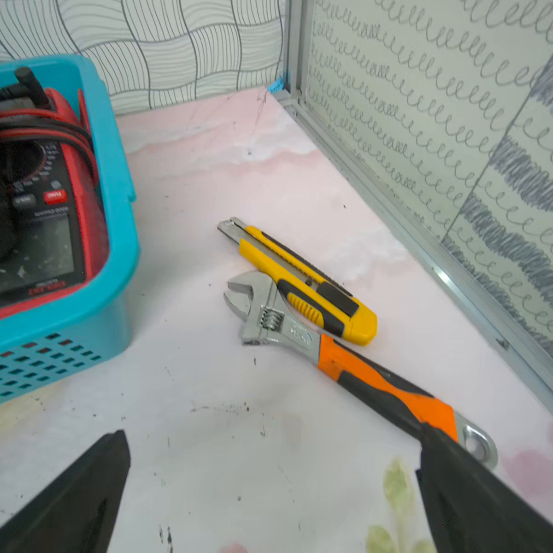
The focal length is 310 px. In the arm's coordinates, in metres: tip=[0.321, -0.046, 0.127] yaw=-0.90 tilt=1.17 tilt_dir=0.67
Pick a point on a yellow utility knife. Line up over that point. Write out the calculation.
Yellow utility knife: pixel (319, 298)
Going straight down, the gripper lands at: (268, 497)
Error right in the picture: about 0.039 m
Error up in the picture: about 0.116 m
Picture right, in the arm's axes = (cos(yaw), sin(yaw)) = (cos(-0.90), sin(-0.90)) = (0.622, -0.783)
Picture up, in the arm's axes = (-sin(yaw), cos(yaw)) = (0.783, 0.622)
Move = error right * picture right + error up * picture up = 0.039 * (0.622, -0.783) + 0.116 * (0.783, 0.622) = (0.115, 0.042) m
New position = tip + move = (0.321, -0.046) + (0.115, 0.042) = (0.436, -0.004) m
Distance to move = sqrt(0.115^2 + 0.042^2) = 0.122 m
Lined up before the move (within 0.02 m)? 0.122 >= 0.02, so no
